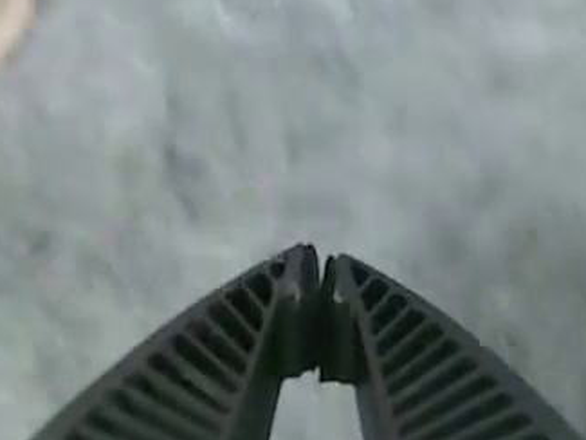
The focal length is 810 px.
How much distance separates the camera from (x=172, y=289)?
0.717ft

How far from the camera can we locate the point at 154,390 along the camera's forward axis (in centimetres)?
10.4

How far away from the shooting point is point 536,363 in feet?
0.609

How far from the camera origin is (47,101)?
24.8cm

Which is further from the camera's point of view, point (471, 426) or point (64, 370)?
point (64, 370)

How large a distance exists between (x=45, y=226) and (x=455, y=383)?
0.158 metres

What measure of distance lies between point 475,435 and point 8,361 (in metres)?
0.161

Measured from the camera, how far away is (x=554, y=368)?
0.184 meters

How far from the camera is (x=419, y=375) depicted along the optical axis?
0.107 m

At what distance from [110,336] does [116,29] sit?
0.092 meters

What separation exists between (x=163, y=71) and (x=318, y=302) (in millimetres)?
126

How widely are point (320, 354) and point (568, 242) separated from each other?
0.282 ft

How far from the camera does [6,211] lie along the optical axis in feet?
0.786

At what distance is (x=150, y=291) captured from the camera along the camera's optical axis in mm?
220

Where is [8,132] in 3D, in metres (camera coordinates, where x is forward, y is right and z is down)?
(0.248, -0.083, -0.026)

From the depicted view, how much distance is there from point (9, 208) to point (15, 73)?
44mm

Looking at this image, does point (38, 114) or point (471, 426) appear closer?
point (471, 426)

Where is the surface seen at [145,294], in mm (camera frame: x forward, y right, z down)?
(220, -38, 19)

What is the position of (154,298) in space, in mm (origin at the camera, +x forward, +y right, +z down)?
(219, -36, 20)

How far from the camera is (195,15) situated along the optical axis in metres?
0.243
